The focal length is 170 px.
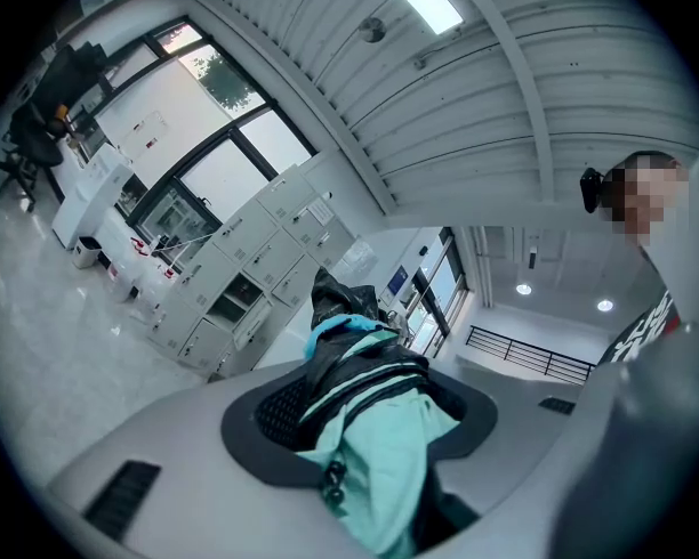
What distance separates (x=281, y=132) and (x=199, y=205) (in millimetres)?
1325

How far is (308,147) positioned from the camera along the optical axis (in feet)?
6.281

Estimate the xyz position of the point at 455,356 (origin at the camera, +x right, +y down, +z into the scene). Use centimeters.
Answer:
(388.1, 286.7, 546.7)

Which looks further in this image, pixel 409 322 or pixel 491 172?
pixel 409 322

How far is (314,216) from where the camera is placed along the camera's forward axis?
4.674ft

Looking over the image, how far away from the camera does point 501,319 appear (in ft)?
16.883

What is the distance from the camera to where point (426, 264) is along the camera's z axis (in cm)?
373.7

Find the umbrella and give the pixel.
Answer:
[364, 382]

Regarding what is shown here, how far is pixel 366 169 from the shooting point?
6.503ft

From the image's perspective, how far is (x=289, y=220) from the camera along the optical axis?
1.315 m

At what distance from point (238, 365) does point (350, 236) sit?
1555mm

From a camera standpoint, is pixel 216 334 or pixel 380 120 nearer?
pixel 216 334

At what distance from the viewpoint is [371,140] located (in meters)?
1.727

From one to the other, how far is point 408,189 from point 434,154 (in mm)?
616

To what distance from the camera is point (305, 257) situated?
4.749 feet

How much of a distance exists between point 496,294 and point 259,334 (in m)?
7.573

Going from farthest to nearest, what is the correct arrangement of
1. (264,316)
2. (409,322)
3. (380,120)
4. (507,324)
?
1. (507,324)
2. (409,322)
3. (380,120)
4. (264,316)

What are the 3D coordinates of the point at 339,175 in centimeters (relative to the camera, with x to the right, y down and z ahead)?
(-12.4, -128.7, 193.0)
